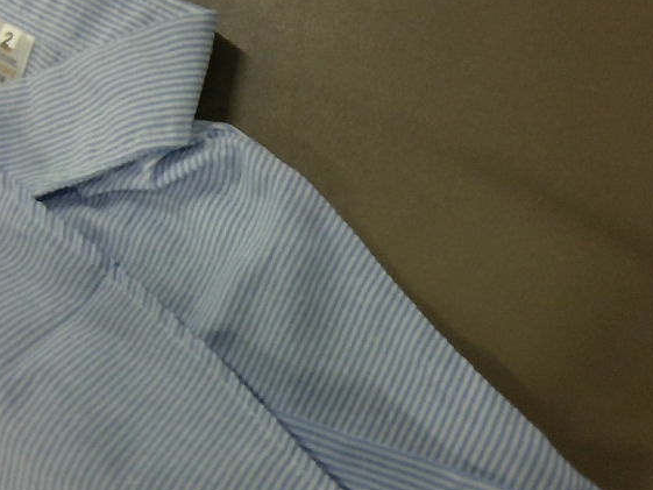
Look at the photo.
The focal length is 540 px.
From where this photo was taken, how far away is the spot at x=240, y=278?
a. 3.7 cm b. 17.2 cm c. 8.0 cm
b
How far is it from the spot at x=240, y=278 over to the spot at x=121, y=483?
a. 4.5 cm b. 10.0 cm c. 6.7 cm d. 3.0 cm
c
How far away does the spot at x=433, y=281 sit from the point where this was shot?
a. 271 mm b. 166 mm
b
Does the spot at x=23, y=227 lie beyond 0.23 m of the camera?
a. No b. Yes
a
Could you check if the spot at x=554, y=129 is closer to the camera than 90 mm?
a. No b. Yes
a
